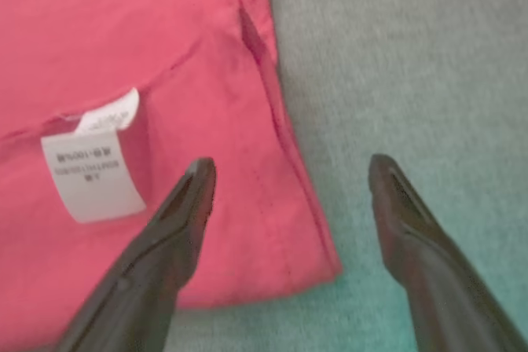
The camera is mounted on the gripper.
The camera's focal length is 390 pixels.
Side to side, the width of the white label seen at column 84, row 155 is about twenty-five millimetres.
The estimated depth of the white label seen at column 84, row 155 from the camera is one hundred twenty-four millimetres.
